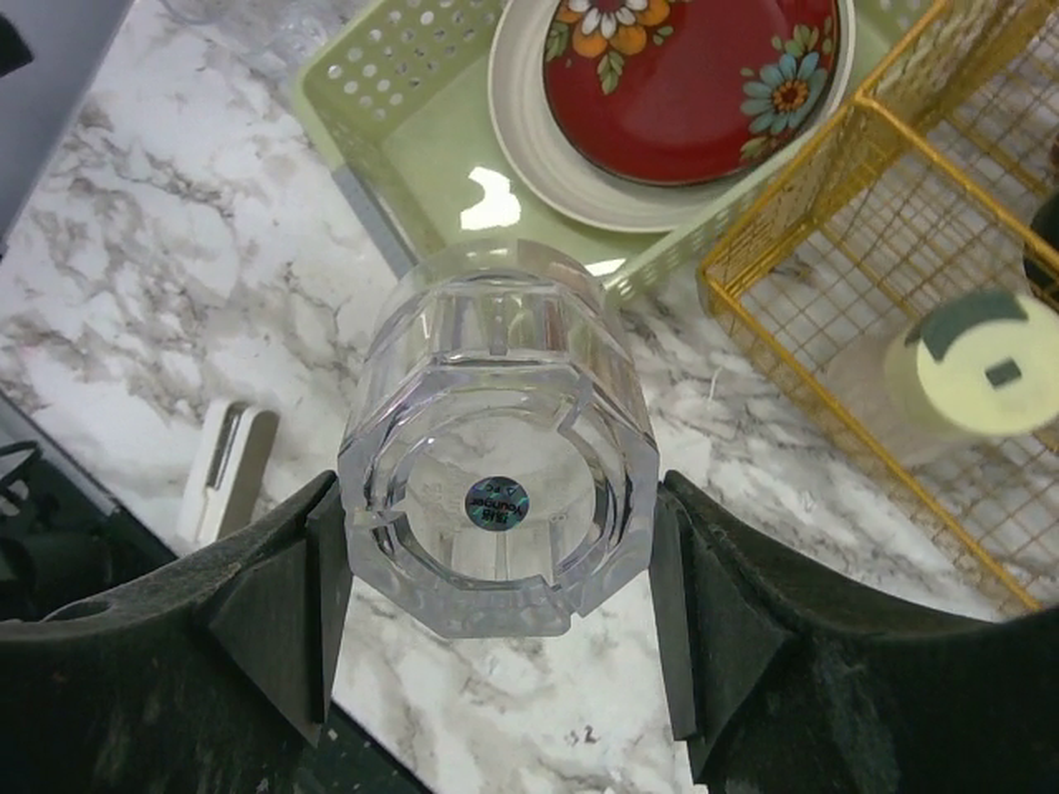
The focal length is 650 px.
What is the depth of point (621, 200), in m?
0.381
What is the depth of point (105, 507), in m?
0.482
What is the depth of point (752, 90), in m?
0.354
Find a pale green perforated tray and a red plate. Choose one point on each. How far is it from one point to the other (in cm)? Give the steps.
Pale green perforated tray: pixel (391, 103), depth ≈ 40.9 cm
Red plate: pixel (674, 91), depth ≈ 36.6 cm
Offset in the image plane ≈ 17.1 cm
Depth offset = 40.9 - 36.6 = 4.3 cm
Distance = √(offset in the image plane² + depth offset²) = √(17.1² + 4.3²) = 17.6 cm
